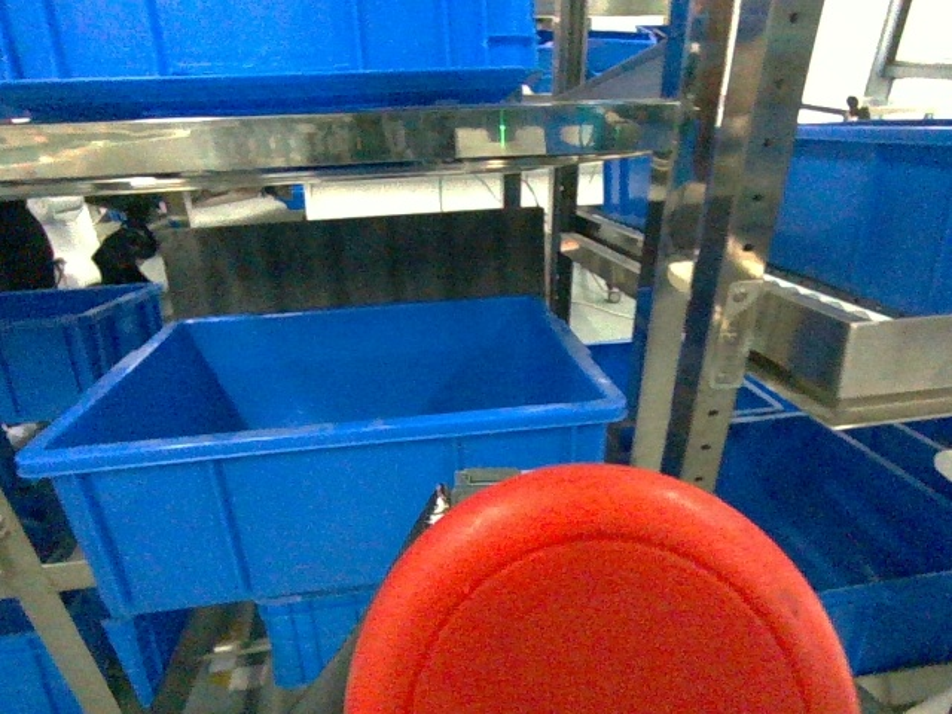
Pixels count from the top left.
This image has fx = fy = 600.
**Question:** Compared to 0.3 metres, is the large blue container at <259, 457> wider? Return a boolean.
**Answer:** true

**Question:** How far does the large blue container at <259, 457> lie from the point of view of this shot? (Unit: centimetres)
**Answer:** 47.2

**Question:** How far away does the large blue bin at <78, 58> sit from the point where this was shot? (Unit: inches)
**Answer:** 15.7

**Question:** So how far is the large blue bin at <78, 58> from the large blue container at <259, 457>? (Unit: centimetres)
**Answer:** 30.1

